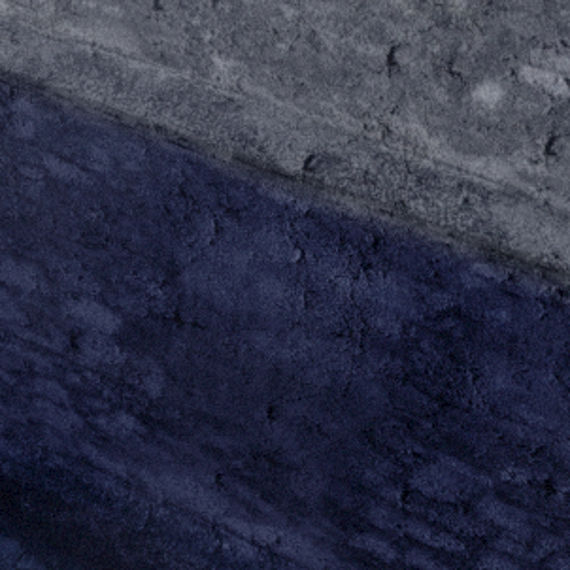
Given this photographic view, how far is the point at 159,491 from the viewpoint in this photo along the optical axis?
328 cm

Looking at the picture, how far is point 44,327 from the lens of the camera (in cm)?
307

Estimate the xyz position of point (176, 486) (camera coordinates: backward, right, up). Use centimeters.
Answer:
(-321, -48, -91)

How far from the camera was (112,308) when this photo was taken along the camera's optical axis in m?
2.85

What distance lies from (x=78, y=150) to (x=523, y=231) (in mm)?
1792

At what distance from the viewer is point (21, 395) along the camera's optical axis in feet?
11.0

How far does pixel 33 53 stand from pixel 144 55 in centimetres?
47

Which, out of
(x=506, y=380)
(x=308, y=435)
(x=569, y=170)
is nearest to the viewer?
(x=569, y=170)

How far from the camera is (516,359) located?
216cm

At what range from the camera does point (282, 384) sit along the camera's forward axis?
2645 millimetres

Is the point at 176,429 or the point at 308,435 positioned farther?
the point at 176,429

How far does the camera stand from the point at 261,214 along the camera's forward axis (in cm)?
234

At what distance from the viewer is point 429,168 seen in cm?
215

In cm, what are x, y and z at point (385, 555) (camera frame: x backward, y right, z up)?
(-286, 47, -115)

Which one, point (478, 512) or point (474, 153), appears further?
point (478, 512)

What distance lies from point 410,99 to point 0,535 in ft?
9.74

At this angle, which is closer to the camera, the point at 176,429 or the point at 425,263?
the point at 425,263

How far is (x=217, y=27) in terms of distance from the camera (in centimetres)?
229

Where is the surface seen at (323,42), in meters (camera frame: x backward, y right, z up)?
(-2.14, 0.14, 0.91)

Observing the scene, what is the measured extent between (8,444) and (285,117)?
2279mm

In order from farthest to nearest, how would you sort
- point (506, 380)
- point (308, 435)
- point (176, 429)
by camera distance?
point (176, 429), point (308, 435), point (506, 380)

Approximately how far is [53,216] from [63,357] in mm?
708

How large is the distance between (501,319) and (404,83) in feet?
3.02
